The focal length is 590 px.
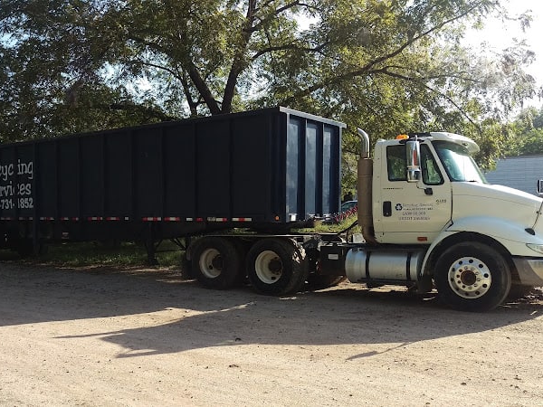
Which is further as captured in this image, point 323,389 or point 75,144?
point 75,144

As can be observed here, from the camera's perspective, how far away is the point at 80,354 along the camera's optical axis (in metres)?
6.15

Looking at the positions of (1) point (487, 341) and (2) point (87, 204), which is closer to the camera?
(1) point (487, 341)

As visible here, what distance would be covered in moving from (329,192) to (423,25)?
234 inches

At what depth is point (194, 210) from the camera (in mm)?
11188

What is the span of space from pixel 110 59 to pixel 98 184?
4.05m

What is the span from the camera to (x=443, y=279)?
28.8 feet

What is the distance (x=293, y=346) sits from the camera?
6.68 meters

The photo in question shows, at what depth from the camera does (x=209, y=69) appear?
50.0 ft

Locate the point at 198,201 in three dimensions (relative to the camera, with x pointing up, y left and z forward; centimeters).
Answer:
(4, 139, 1116)

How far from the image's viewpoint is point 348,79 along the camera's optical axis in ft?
50.5

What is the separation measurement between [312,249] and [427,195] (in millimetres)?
2297

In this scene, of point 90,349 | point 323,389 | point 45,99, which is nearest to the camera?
point 323,389

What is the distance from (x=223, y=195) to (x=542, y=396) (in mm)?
6795

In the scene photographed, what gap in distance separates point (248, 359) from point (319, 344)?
108 centimetres

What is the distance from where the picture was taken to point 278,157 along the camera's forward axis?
399 inches

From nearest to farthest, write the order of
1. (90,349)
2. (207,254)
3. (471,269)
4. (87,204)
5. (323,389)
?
(323,389) → (90,349) → (471,269) → (207,254) → (87,204)

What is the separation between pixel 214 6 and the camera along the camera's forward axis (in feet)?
45.2

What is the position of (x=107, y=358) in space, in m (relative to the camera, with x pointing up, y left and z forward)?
(-1.61, 1.70, 6.03)

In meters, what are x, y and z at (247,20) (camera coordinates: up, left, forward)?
(4.72, 0.62, 15.19)

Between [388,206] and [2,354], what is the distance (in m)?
6.04

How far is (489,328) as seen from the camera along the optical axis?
768 centimetres
